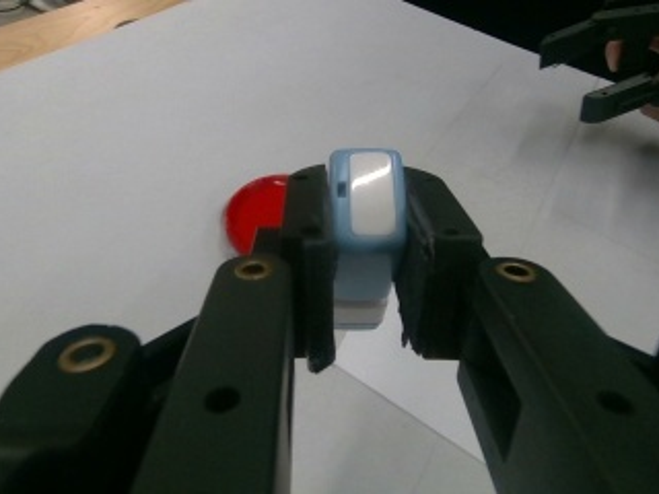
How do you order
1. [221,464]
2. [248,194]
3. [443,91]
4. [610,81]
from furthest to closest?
[610,81]
[443,91]
[248,194]
[221,464]

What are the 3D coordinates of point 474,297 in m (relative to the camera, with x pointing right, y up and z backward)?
(0.026, -0.009, -0.080)

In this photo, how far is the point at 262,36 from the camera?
42.4cm

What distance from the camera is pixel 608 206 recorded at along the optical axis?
0.337 meters

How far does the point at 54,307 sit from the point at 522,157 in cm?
34.0

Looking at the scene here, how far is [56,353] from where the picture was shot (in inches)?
2.36

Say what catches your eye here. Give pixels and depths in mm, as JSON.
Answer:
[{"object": "blue stamp", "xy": [365, 221], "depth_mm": 99}]

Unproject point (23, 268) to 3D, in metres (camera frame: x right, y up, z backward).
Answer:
(-0.158, -0.011, -0.230)

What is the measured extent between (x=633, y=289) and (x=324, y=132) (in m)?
0.238

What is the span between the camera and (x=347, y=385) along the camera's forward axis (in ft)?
0.709

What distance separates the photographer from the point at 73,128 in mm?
303

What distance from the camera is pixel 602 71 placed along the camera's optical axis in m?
0.514

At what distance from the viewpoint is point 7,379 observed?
194 millimetres

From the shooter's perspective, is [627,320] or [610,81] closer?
[627,320]

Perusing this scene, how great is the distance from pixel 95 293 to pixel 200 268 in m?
0.053

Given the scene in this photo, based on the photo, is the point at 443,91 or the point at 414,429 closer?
the point at 414,429

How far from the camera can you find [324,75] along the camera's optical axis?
397mm

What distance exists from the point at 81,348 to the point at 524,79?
49.0 cm
